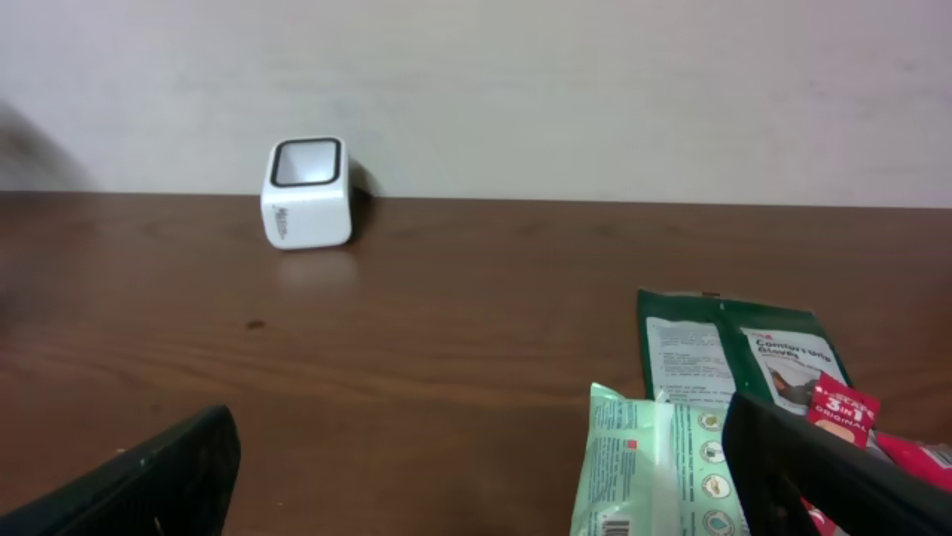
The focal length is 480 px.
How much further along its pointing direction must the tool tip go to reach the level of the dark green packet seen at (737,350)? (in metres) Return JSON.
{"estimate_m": 0.215}

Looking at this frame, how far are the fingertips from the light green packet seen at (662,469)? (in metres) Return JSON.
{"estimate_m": 0.193}

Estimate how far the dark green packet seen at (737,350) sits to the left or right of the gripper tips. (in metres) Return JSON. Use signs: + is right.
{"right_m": 0.187}

